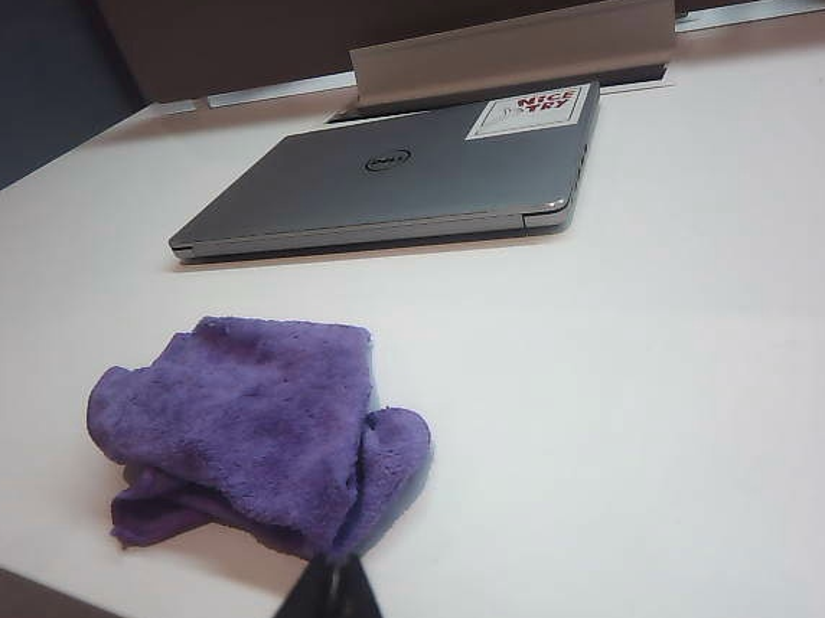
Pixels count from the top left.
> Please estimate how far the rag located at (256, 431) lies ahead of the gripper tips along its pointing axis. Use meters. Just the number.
0.154
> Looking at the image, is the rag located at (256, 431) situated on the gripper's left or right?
left
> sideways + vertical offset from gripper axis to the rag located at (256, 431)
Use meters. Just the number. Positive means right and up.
[-0.057, -0.105]
